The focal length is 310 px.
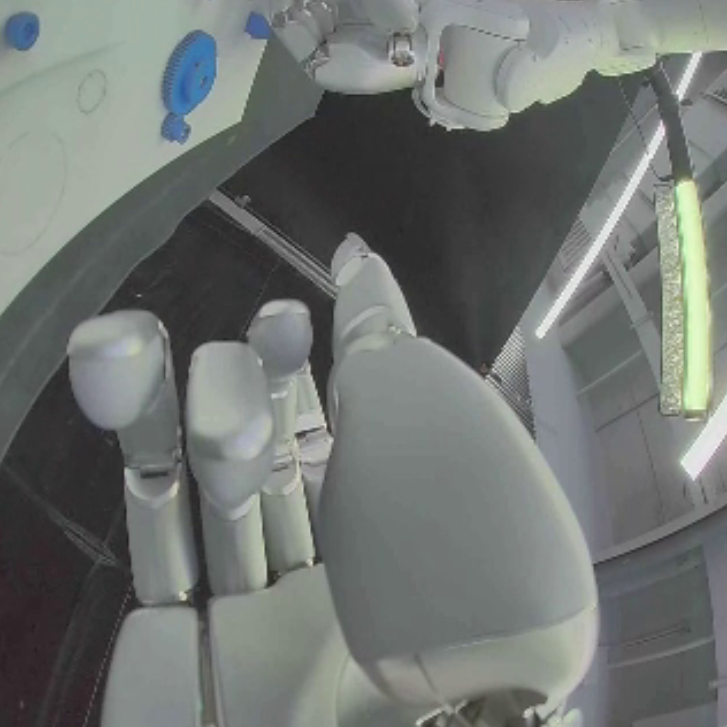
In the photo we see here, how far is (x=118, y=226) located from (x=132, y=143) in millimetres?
74

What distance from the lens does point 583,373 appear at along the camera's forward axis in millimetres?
2664

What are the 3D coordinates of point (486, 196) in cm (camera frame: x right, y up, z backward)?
(49.8, 54.7, -114.1)

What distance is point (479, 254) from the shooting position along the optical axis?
4.124 feet

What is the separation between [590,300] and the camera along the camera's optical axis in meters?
2.73

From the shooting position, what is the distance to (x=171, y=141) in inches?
8.90

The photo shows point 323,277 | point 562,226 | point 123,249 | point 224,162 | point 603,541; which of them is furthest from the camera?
point 603,541

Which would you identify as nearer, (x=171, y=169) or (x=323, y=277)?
(x=171, y=169)

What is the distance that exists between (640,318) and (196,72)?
2962 mm

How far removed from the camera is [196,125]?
27.2 centimetres

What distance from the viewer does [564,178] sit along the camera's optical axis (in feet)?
3.64

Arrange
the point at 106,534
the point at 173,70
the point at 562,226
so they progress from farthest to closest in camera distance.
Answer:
the point at 562,226 > the point at 106,534 > the point at 173,70

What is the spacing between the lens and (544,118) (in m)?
0.99

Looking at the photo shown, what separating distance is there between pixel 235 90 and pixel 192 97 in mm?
128

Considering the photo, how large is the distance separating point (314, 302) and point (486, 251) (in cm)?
79.4

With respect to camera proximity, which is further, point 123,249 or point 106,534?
point 106,534

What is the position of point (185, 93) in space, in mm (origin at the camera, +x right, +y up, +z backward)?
(-148, 180, -197)

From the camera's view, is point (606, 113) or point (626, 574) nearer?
point (606, 113)

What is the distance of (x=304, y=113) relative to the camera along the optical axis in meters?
0.64

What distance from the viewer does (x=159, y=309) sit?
668mm

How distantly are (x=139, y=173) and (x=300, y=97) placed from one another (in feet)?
1.49

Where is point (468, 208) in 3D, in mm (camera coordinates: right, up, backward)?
(423, 507, -1163)

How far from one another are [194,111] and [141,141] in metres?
0.08
